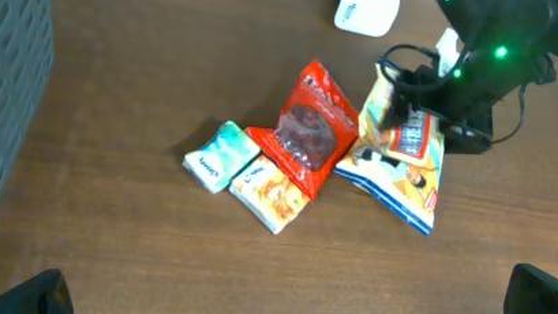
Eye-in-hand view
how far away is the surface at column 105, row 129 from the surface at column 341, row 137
27.7 cm
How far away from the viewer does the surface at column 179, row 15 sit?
61.6 cm
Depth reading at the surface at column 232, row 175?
49.1 cm
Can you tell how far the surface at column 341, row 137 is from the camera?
54.1 cm
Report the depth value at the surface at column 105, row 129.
51.1 cm
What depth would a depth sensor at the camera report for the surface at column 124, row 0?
60.4 cm
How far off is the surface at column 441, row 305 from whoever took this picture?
50.6 cm
